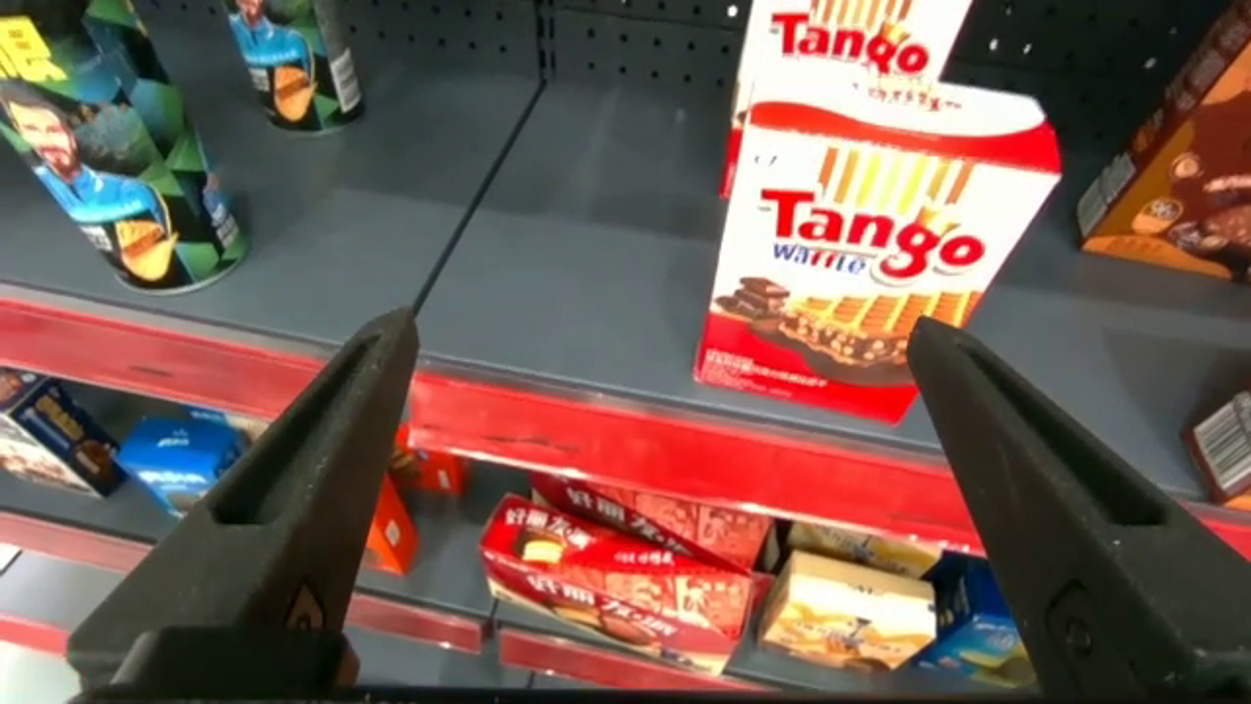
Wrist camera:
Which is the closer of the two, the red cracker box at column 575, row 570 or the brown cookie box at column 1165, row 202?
The closer one is the brown cookie box.
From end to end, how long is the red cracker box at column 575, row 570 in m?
0.247 m, roughly.
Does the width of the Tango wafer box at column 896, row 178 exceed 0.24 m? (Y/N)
N
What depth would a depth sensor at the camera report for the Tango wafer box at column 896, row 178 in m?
It's roughly 0.212 m from the lens.
